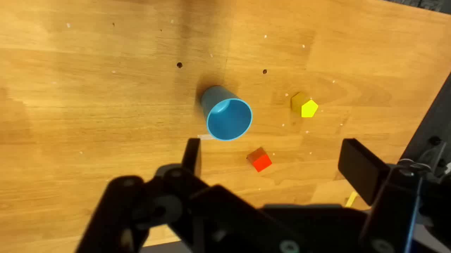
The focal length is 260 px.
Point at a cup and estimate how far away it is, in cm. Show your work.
Location: (227, 111)
Edges: (201, 100), (246, 131)
Size in the image = √((246 - 201)² + (131 - 100)²) = 55 px
Physical size ≈ 9.7 cm
Distance = focal length · physical size / size in the image = 260 · 9.7 / 55 = 45.9 cm
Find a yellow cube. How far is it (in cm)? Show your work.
Location: (304, 106)
Edges: (292, 97), (314, 113)
Size in the image = √((314 - 292)² + (113 - 97)²) = 27 px
Physical size ≈ 5.5 cm
Distance = focal length · physical size / size in the image = 260 · 5.5 / 27 = 53.0 cm
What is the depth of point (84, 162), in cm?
45.7
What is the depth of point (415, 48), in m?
0.566
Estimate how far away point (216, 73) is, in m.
0.455
